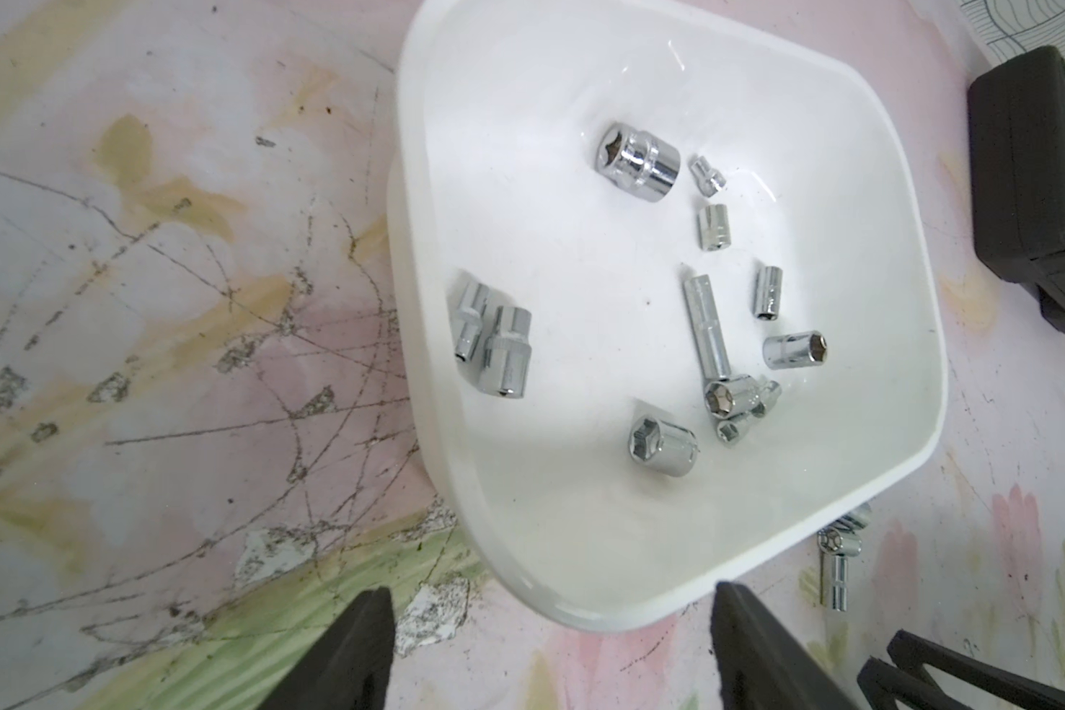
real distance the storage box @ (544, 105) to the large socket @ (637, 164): 4.5 centimetres
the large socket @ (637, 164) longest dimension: 3.6 centimetres
